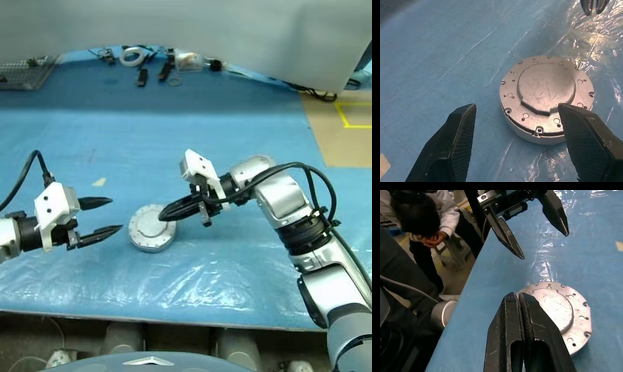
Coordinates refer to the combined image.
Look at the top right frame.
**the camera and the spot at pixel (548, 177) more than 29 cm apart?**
nope

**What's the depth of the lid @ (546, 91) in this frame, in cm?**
16.2 cm

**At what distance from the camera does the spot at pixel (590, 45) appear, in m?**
0.239 m

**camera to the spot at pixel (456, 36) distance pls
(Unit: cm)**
29.9 cm

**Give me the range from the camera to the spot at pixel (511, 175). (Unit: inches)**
6.4 in

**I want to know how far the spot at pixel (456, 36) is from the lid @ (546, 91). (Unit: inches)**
8.3 in

